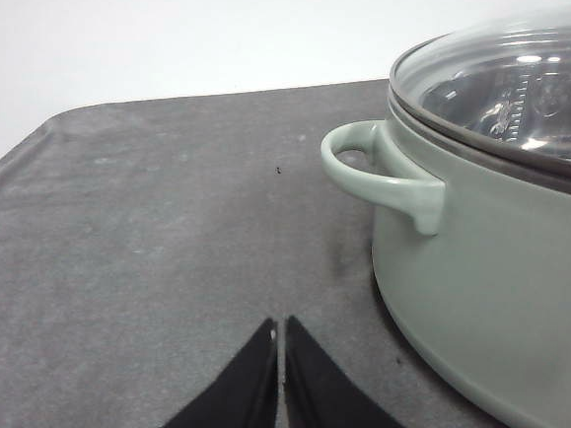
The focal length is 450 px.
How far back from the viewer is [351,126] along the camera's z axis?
0.229m

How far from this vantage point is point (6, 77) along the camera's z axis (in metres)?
0.711

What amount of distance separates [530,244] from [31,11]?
75.0cm

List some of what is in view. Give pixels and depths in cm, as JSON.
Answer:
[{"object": "bare desk", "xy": [156, 234], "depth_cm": 39.8}]

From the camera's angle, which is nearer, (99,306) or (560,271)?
(560,271)

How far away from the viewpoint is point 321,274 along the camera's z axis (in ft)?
1.085

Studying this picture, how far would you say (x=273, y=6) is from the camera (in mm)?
665

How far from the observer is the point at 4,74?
708mm

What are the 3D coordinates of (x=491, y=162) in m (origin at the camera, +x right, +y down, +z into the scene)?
(0.071, -0.018, 0.154)

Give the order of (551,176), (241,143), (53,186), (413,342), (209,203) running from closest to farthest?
(551,176), (413,342), (209,203), (53,186), (241,143)

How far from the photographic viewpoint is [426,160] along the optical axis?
179 mm

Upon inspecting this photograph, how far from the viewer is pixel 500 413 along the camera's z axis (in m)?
0.202

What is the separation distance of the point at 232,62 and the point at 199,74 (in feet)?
0.182

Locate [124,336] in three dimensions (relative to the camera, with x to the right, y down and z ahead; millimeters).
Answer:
(-106, 81, 296)

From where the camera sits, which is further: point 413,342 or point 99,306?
point 99,306

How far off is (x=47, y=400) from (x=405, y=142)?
24.2cm

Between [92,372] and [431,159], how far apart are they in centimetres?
23.2

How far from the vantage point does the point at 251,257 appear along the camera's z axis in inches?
14.04
